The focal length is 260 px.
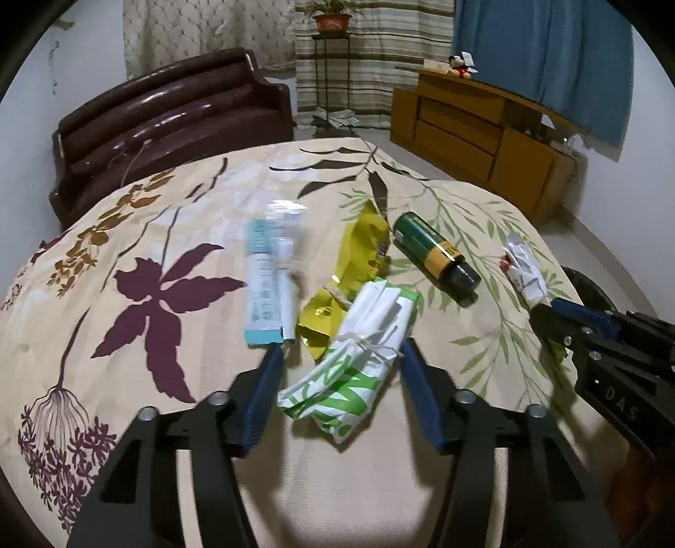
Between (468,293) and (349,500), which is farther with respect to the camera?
(468,293)

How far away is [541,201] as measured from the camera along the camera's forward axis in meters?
1.00

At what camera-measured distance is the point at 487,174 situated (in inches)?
48.76

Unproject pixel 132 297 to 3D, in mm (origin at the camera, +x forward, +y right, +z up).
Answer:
(150, -159, -10)

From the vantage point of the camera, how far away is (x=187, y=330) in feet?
0.45

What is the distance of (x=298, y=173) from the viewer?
0.934ft

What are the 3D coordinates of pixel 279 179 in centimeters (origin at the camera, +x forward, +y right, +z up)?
(27.5, -7.1, 11.9)

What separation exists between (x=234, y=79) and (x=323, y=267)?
96.59 inches

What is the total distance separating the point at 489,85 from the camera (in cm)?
119.0

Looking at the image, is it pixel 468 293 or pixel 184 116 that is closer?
pixel 468 293

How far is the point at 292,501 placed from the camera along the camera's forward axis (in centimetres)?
8.2

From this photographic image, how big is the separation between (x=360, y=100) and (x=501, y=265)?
2.36m

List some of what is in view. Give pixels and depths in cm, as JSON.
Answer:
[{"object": "blue-white toothbrush pack", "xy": [270, 278], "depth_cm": 14.3}, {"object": "floral cloth", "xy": [169, 358], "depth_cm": 12.3}, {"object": "yellow wrapper", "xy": [363, 253], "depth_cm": 14.6}, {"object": "dark green bottle", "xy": [439, 257], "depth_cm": 15.3}]

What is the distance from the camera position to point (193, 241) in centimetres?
18.6

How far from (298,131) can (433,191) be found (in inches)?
93.21

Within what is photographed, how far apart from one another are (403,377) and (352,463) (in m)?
0.05

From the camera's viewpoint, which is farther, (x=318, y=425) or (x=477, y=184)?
(x=477, y=184)

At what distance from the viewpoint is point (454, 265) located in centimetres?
15.0
